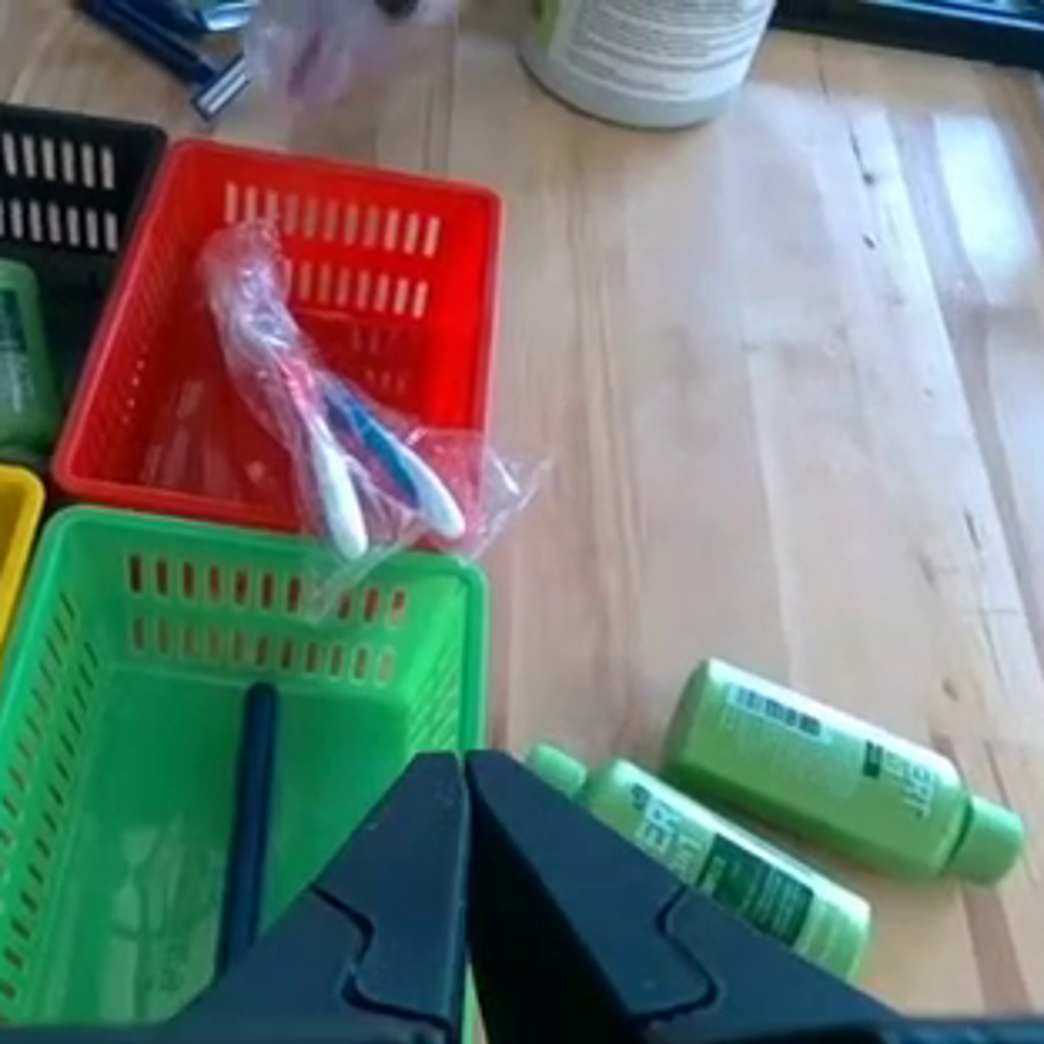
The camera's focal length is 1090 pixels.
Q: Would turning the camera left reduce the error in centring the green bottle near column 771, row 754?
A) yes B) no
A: B)
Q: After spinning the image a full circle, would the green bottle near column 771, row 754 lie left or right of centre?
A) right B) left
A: A)
